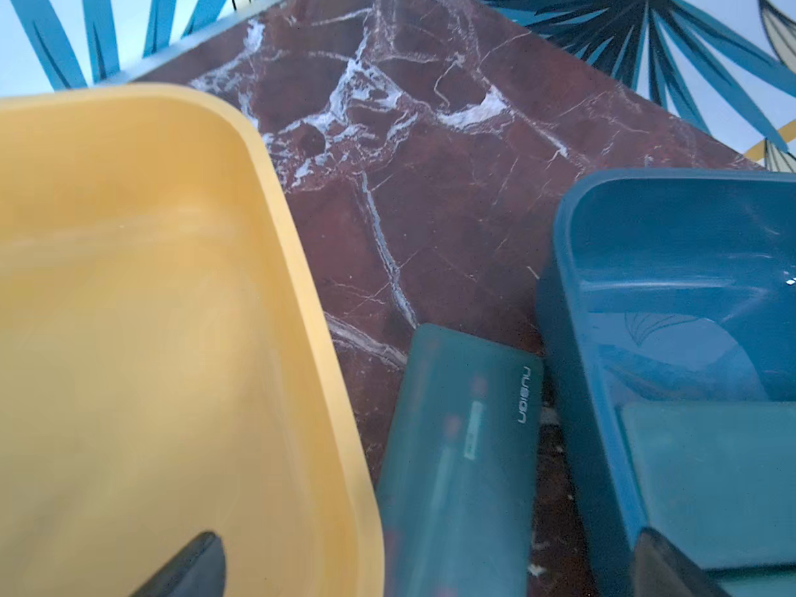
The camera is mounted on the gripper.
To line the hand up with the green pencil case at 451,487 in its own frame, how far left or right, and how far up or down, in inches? 0.4 right, 2.6 down
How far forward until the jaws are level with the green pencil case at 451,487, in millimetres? 72
